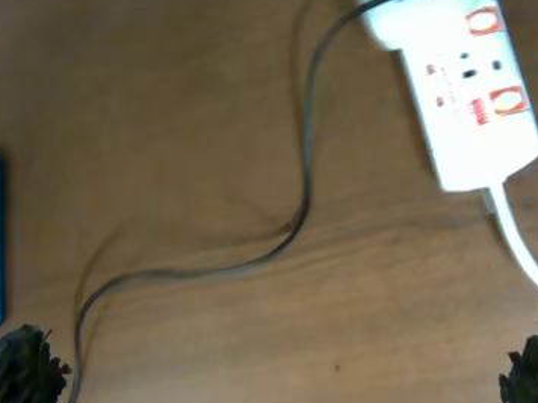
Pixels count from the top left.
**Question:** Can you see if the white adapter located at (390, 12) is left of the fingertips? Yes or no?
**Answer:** no

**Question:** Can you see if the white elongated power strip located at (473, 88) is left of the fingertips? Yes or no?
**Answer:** no

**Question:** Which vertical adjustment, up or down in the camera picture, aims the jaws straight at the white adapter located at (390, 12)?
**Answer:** Up, toward the white adapter located at (390, 12).

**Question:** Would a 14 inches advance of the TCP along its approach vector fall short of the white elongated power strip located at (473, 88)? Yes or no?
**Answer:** no

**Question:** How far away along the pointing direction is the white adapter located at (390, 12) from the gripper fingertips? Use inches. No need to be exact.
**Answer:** It's 10 inches.

